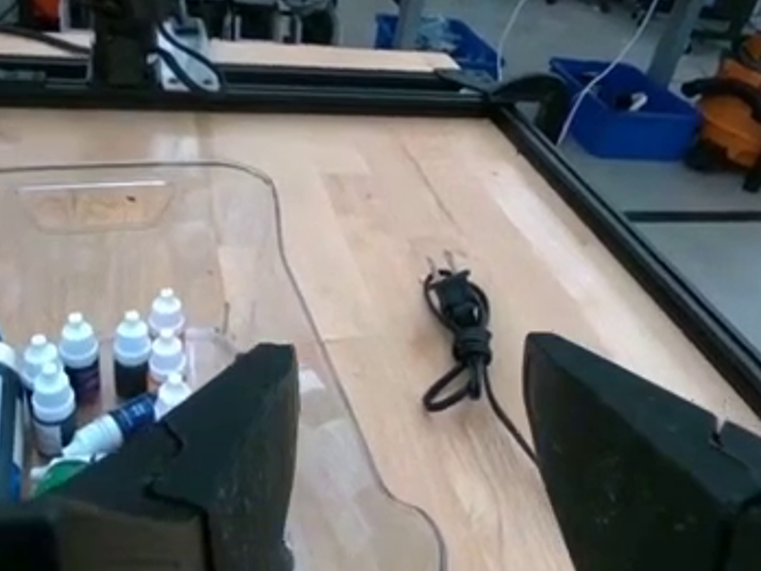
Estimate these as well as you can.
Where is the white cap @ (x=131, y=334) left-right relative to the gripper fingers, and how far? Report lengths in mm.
114 mm left.

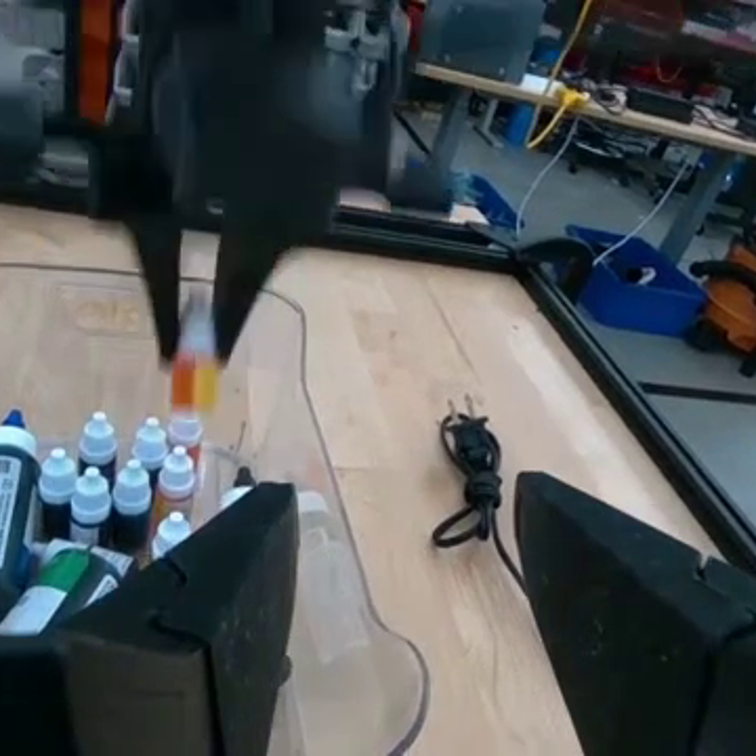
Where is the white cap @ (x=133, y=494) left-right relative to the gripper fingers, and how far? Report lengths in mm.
109 mm left.

